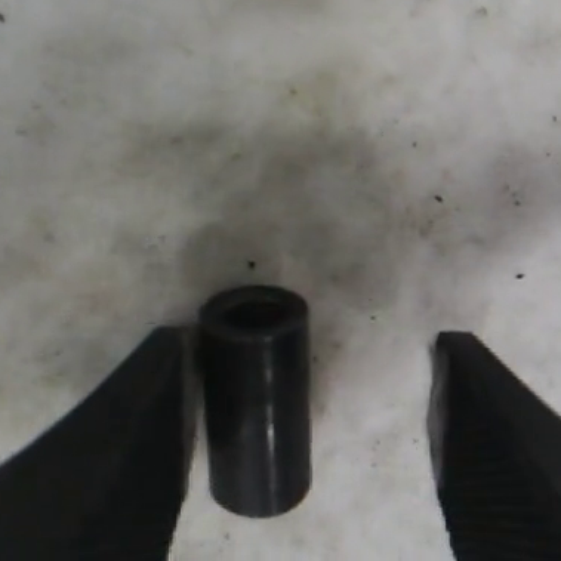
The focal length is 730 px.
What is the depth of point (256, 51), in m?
0.113
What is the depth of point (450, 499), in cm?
10.9
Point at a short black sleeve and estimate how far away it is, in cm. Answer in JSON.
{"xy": [256, 419], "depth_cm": 11.2}
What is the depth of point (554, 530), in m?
0.068
